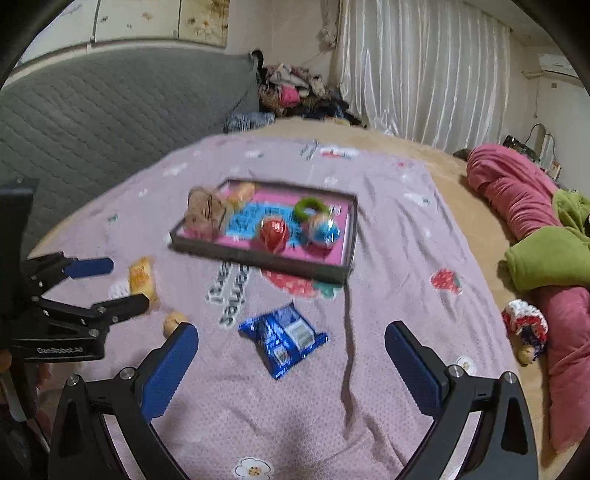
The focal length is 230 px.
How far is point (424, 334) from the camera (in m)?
0.238
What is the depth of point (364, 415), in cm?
16.5
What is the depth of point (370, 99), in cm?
184.4
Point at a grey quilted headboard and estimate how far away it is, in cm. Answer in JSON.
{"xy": [189, 91], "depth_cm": 81.3}
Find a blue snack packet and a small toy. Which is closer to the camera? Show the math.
Blue snack packet: at (285, 337), depth ≈ 21.6 cm
Small toy: at (273, 230), depth ≈ 32.9 cm
Comparison: 21.6 < 32.9
Closer to the camera: blue snack packet
